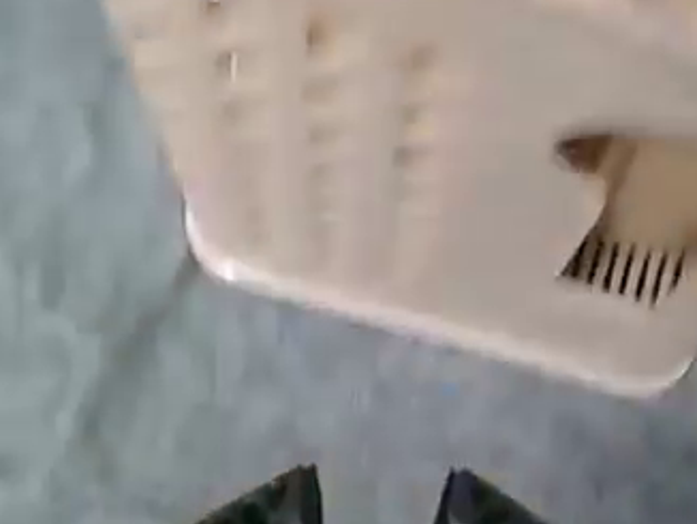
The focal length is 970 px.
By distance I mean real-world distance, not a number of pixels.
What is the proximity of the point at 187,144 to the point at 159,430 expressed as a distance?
0.083m

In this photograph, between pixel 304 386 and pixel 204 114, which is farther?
pixel 304 386

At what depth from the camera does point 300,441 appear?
24.7 centimetres

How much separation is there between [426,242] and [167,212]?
0.088 m

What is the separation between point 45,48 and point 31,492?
126 mm

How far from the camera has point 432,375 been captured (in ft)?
0.832

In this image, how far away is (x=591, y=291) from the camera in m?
0.211

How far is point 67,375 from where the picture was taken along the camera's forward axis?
0.253 metres

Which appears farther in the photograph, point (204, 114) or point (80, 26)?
point (80, 26)

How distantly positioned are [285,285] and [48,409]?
2.72 inches

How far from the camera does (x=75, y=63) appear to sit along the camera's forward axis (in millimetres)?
283

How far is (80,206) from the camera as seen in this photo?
10.58 inches

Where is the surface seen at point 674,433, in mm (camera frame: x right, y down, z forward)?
(85, 44, 249)

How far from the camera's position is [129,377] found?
0.253 meters

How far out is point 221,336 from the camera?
0.257 m

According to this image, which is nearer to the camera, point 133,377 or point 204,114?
point 204,114

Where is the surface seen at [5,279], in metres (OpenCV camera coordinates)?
(-0.091, 0.005, 0.261)
